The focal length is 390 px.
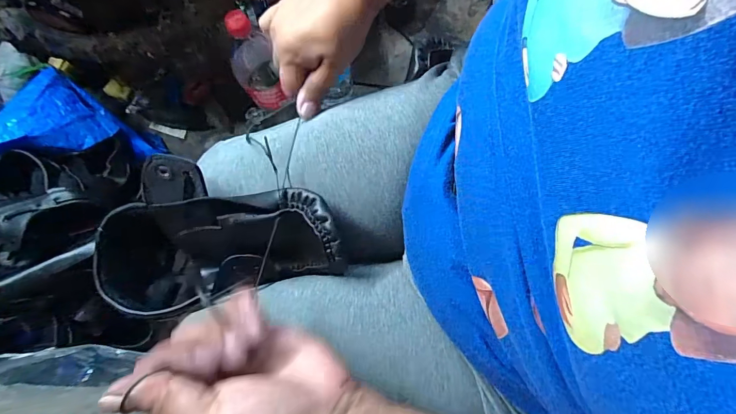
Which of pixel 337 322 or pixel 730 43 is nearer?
pixel 730 43

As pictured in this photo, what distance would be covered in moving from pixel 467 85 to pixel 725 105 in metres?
0.130

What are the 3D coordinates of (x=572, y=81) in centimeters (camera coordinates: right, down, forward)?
(7.4, -4.5, 14.2)

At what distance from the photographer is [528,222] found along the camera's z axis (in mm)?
177

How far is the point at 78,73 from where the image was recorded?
0.709 m

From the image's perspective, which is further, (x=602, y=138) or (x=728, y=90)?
(x=602, y=138)

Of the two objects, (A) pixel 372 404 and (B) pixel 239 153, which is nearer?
(A) pixel 372 404

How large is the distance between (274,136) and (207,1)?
34.1 cm

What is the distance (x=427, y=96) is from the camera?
0.331 metres

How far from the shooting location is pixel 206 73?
0.755m

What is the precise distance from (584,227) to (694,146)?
0.041 meters

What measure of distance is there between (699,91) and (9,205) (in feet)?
2.377

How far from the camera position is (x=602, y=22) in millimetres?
133

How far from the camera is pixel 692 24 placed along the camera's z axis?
0.386 feet

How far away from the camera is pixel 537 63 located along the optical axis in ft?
0.515

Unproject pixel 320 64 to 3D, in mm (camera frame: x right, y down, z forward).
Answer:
(-40, -120, 329)

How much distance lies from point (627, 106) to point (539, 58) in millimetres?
41

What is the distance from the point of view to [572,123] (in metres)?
0.145

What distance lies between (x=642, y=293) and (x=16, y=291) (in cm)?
67.3

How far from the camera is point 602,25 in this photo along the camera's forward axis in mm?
133

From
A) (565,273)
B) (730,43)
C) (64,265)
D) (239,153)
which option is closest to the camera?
(730,43)

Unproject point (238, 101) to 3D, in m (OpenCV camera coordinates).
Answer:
(-0.262, -0.213, 0.789)

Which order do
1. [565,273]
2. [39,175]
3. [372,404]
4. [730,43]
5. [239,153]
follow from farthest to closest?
[39,175]
[239,153]
[372,404]
[565,273]
[730,43]
